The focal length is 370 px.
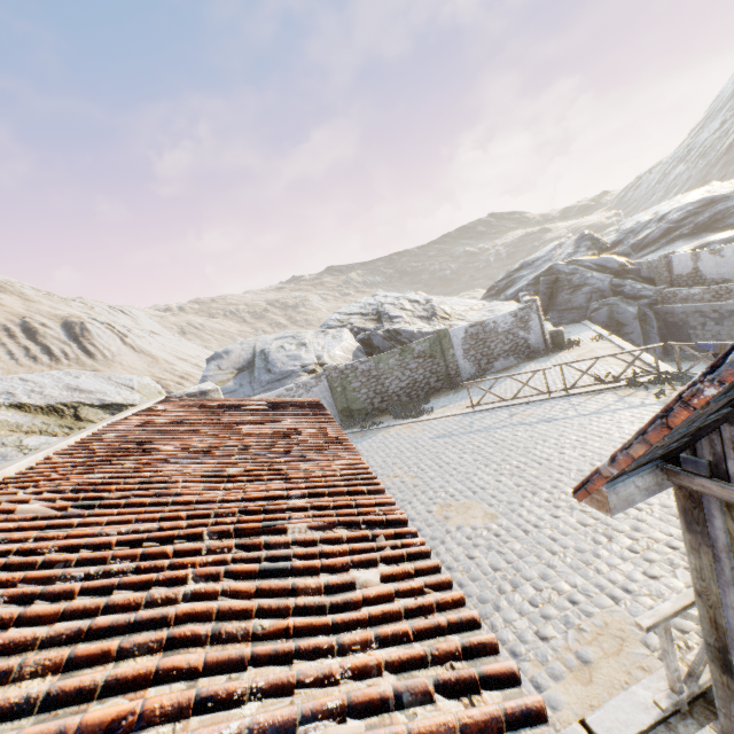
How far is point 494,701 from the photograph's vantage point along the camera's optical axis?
1740mm

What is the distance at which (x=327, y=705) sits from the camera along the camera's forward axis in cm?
164

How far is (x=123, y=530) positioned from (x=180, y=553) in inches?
25.2

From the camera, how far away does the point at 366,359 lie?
1883 centimetres

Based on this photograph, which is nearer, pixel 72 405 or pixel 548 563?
pixel 548 563

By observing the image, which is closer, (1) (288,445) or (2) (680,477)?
(2) (680,477)

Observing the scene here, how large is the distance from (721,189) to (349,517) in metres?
45.0

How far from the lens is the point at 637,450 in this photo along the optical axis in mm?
2508

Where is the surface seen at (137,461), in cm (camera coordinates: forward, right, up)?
(475, -298, -123)

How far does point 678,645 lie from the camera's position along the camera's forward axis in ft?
15.0

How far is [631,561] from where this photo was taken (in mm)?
5969

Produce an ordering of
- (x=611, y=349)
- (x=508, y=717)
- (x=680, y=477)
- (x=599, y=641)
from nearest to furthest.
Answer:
(x=508, y=717) < (x=680, y=477) < (x=599, y=641) < (x=611, y=349)

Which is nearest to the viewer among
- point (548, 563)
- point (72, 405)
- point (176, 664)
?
point (176, 664)

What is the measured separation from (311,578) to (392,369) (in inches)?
658

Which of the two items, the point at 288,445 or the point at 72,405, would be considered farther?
the point at 72,405

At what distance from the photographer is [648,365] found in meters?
14.2

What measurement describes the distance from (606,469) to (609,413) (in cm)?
1023

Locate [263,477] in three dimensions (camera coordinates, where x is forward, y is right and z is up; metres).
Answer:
(4.34, -1.23, -1.31)

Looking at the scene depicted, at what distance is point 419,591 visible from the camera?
248 centimetres

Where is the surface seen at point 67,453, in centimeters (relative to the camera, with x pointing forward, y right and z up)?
(504, -411, -119)

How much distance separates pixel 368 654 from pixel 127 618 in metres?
1.39

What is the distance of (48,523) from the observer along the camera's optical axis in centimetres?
310

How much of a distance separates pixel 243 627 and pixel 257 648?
19cm
